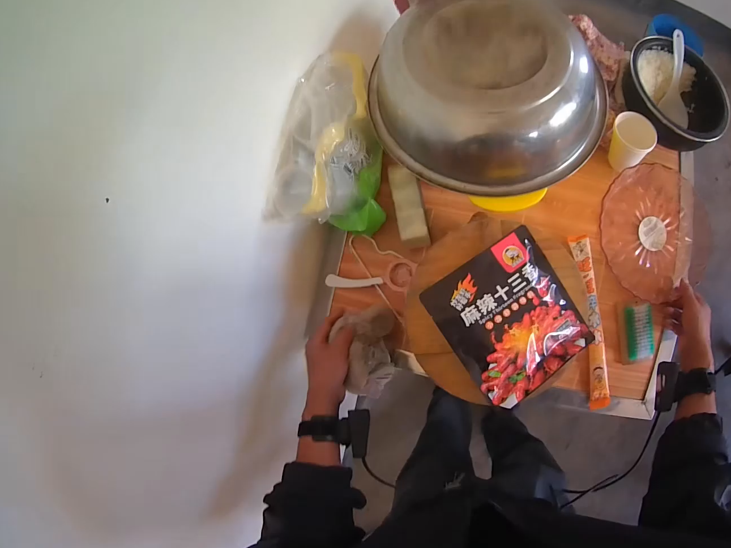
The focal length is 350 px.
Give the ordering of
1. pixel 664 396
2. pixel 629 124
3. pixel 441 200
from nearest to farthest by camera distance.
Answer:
1. pixel 664 396
2. pixel 629 124
3. pixel 441 200

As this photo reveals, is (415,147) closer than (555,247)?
No

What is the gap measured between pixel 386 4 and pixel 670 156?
64.9 cm

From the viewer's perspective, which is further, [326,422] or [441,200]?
[441,200]

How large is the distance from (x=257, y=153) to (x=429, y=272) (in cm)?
26.2

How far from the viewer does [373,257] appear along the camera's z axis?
1.977 feet

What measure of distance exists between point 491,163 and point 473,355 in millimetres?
242

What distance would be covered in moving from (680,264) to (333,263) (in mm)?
653

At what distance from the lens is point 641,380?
0.44 m

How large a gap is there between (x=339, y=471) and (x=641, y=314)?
1.676 feet

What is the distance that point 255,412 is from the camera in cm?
52.5

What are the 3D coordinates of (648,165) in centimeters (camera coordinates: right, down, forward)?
(48.2, -18.6, 42.9)

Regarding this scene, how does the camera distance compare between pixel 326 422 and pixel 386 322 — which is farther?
pixel 386 322

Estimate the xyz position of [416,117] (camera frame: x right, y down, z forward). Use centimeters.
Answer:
(6.1, -19.5, 39.9)

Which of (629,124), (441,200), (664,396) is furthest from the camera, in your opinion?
(441,200)

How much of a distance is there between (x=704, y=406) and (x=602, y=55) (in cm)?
56.6

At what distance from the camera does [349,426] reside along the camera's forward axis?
43.8 cm

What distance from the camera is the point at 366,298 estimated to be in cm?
59.4

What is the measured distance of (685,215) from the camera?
42.0cm

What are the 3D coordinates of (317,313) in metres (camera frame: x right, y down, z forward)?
(-0.093, 0.075, 0.664)

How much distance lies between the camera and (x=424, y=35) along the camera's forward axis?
353 millimetres

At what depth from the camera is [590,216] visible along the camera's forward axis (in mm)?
483

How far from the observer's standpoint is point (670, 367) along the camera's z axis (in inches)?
12.99
